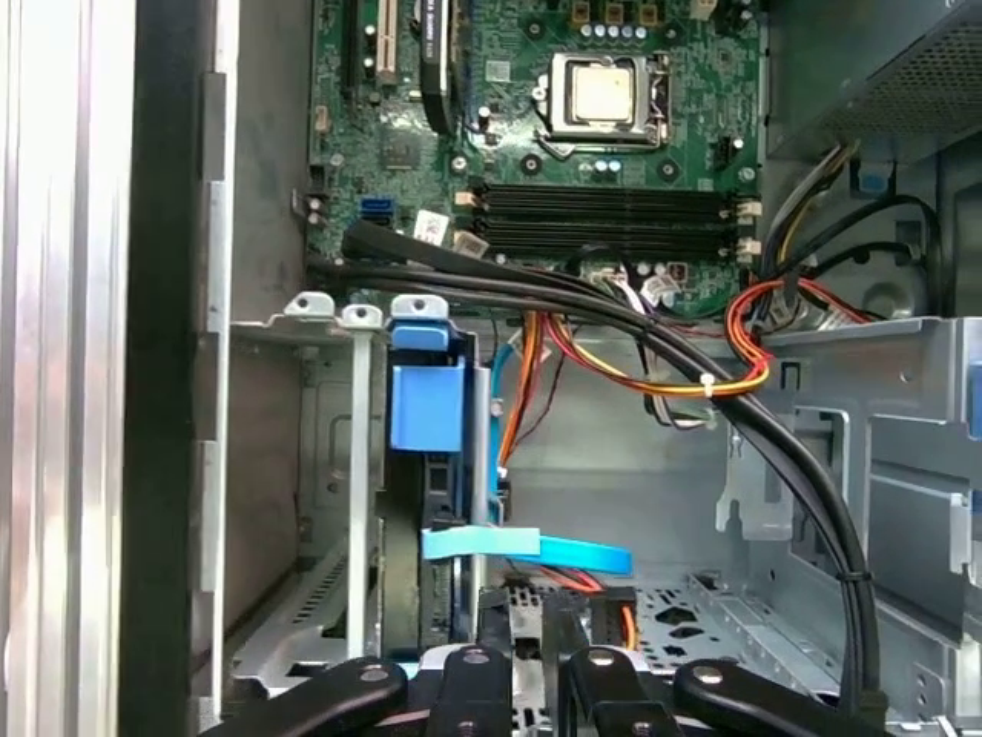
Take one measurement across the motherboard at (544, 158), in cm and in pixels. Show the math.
True span ~ 24.4 cm
Edges: (310, 158), (757, 158)
Span in pixels = 757 - 310 = 447 px
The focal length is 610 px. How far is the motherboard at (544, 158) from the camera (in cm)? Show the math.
Depth = focal length * true span / span in pixels = 610 * 24.4 / 447 = 33.3 cm
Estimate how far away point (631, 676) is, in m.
0.10
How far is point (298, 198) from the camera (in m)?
0.31
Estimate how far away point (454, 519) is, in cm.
19.3
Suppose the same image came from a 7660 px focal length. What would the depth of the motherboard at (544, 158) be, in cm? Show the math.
Depth = focal length * true span / span in pixels = 7660 * 24.4 / 447 = 418.1 cm
